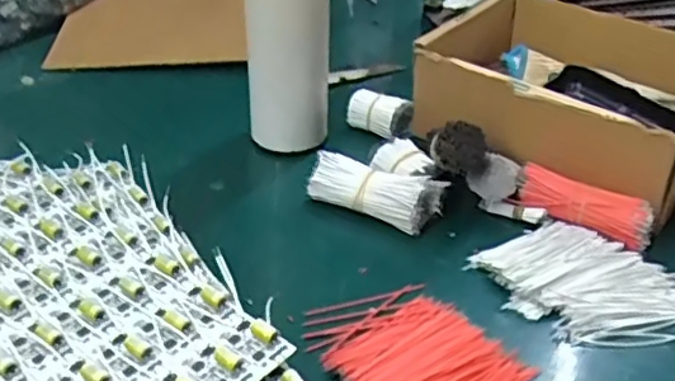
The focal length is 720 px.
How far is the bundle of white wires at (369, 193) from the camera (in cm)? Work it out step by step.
Edge pixels: (309, 176), (440, 211)
Physical size ≈ 10.0 cm
Size in pixels = √((440 − 309)² + (211 − 176)²) = 136 px
Distance = focal length × physical size / size in pixels = 720 × 10.0 / 136 = 52.9 cm
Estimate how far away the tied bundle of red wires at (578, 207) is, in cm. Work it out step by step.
Edge pixels: (521, 185), (652, 229)
Physical size ≈ 9.9 cm
Size in pixels = √((652 − 521)² + (229 − 185)²) = 138 px
Distance = focal length × physical size / size in pixels = 720 × 9.9 / 138 = 51.7 cm
